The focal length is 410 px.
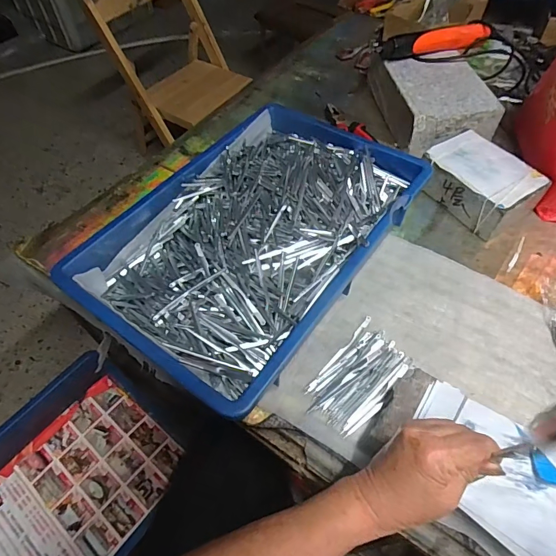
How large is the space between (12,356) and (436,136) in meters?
1.081

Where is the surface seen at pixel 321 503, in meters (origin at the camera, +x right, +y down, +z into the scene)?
(0.033, 0.171, 0.307)

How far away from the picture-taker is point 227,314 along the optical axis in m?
0.478

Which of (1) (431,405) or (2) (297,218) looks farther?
(2) (297,218)

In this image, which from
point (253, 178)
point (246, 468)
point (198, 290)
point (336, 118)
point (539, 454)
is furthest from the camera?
point (336, 118)

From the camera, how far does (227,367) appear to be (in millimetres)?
429

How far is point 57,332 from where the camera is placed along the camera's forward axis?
40.90 inches

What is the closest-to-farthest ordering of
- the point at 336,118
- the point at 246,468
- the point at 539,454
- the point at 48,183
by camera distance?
1. the point at 539,454
2. the point at 246,468
3. the point at 336,118
4. the point at 48,183

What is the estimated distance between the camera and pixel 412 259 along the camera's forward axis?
546 mm

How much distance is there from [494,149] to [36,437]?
0.835 m

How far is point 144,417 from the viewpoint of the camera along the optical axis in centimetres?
68.7

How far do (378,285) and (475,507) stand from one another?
26.1 cm

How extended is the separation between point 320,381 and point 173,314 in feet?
0.597

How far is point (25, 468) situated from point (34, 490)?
41mm

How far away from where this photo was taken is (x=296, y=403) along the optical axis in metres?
0.437

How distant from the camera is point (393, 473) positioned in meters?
0.303

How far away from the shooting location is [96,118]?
1.426 m

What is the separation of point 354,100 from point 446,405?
57.6 centimetres

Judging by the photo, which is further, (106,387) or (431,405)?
(106,387)

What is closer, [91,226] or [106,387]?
[91,226]

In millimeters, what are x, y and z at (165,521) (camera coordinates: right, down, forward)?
(-149, 322, 538)

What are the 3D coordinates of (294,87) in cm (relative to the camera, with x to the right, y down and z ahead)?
(3.1, -36.3, 77.4)

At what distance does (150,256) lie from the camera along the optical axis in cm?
52.0
